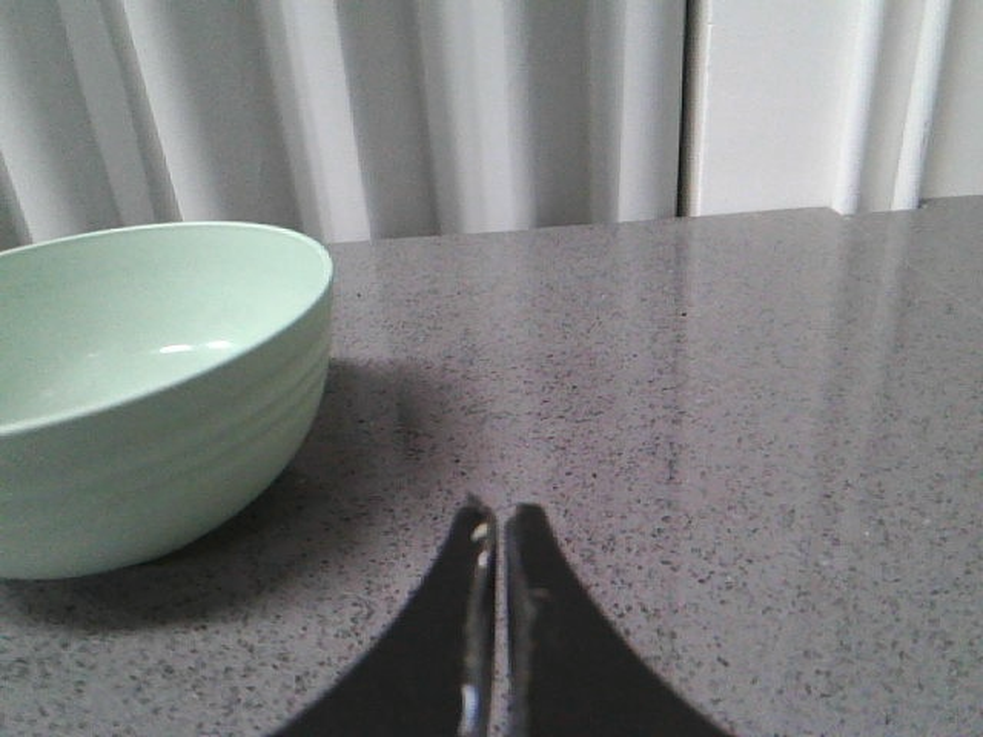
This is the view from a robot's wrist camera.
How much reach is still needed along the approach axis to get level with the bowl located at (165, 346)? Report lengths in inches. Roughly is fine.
Estimated 10 inches.
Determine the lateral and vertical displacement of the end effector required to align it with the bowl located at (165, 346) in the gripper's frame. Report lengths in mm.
The gripper should go 165 millimeters to the left and 61 millimeters down.
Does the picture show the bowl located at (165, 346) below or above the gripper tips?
The bowl located at (165, 346) appears above the gripper tips in the picture.
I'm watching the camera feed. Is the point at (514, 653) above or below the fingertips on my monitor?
The point at (514, 653) appears below the fingertips in the camera image.
